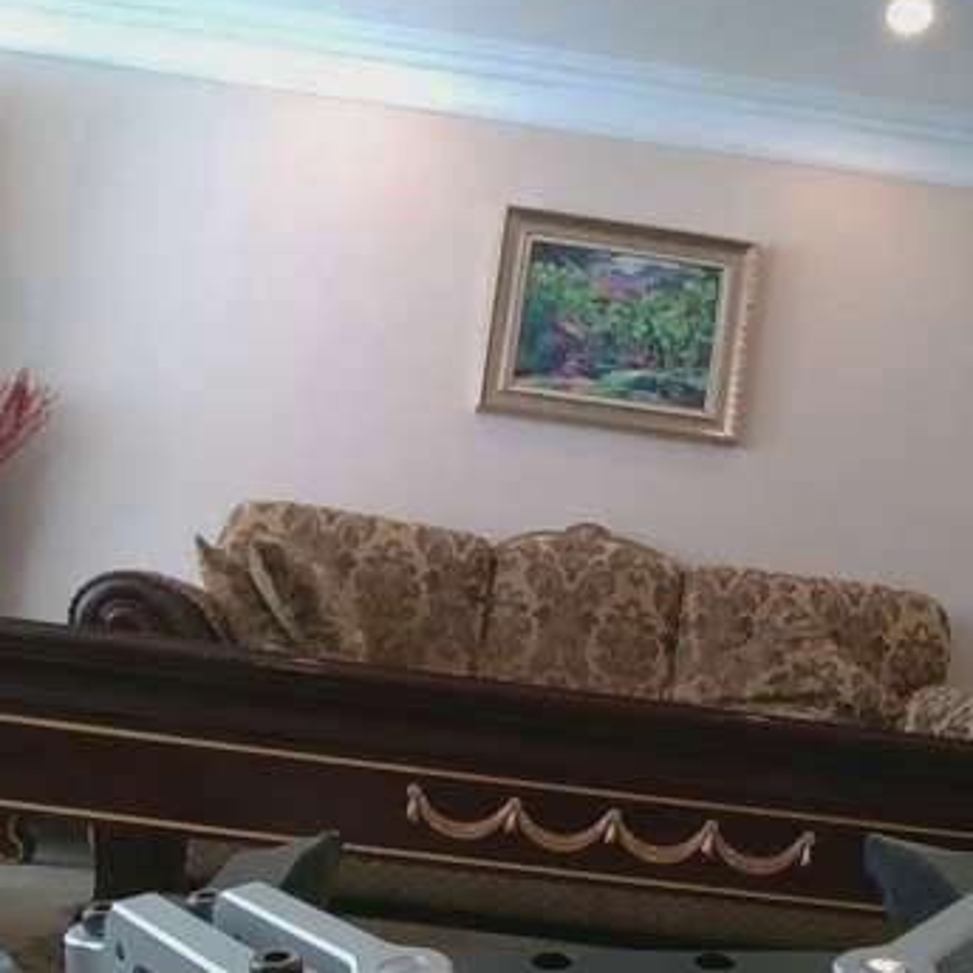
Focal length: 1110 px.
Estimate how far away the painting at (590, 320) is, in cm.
342.6
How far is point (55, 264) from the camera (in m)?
3.36
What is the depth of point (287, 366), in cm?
337.0
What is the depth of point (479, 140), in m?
3.47
